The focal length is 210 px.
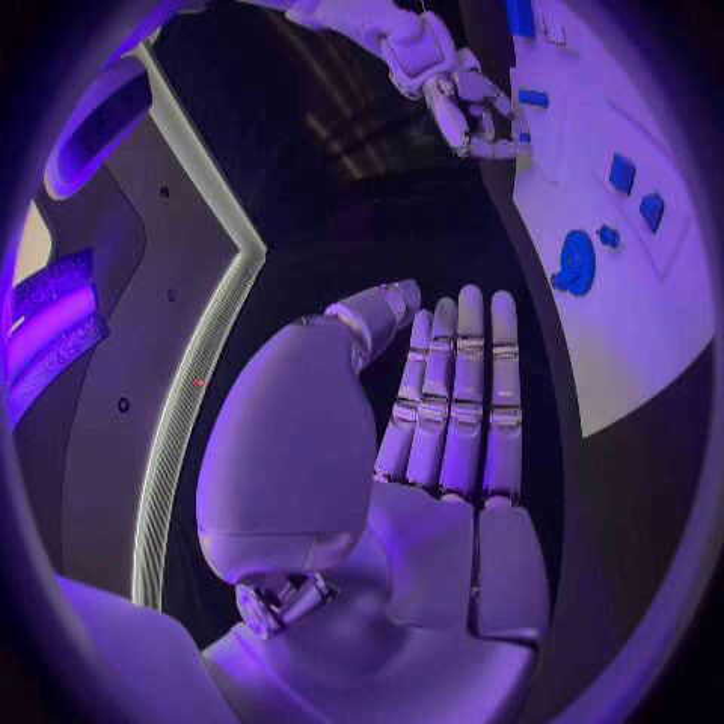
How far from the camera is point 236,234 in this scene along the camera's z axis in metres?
1.40

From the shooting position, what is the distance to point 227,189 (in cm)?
124.0

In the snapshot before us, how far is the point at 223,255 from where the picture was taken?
4.463 feet

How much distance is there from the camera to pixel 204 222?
1168mm

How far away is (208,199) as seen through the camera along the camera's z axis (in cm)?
114.5

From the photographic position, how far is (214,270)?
132.8 centimetres
